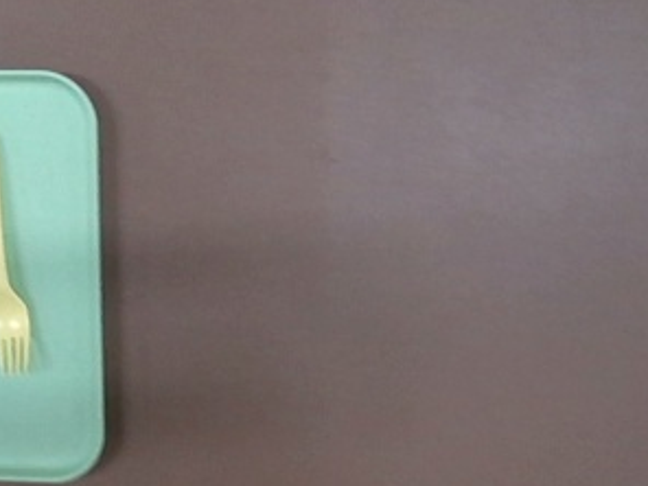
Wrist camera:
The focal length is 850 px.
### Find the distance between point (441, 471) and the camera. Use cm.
55.0

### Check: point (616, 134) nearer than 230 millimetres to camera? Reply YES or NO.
NO

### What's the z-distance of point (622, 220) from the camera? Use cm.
53.7

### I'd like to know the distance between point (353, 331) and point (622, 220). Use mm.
183

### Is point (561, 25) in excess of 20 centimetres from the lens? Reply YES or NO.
YES

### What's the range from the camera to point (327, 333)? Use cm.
54.6

